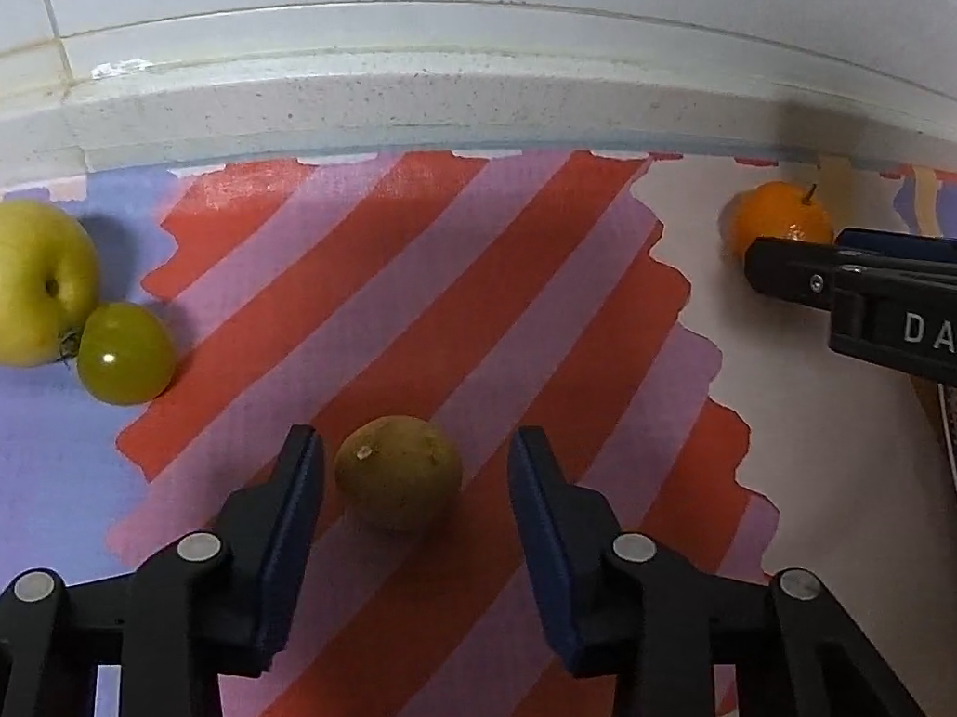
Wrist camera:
[request] For a vector drawn from the small green fruit located at (125, 353) to the small brownish-yellow fruit located at (399, 474) in image coordinates, does its horizontal component point right or left? Answer in JSON.
[reply] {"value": "right"}
[request] After img = np.flipud(img), which side of the yellow apple is the small brownish-yellow fruit located at (399, 474) on, right or left? Answer in JSON.
[reply] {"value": "right"}
[request] After a quarter turn clockwise of the image, which of the yellow apple or the small brownish-yellow fruit located at (399, 474) lies closer to the left edge? Answer in JSON.
[reply] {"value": "the small brownish-yellow fruit"}
